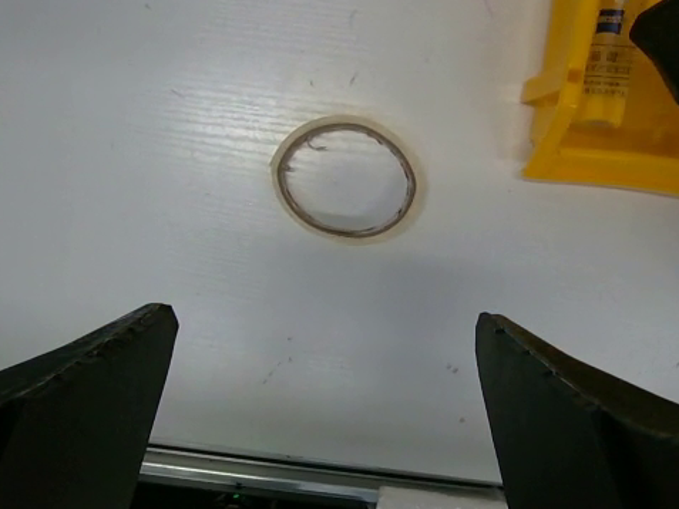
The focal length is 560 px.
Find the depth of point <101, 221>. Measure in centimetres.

38.4cm

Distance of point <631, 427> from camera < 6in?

Yes

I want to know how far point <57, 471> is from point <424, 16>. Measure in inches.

13.7in

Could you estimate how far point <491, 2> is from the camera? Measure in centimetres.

36.3cm

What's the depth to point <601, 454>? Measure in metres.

0.076m

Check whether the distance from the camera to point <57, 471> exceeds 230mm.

No

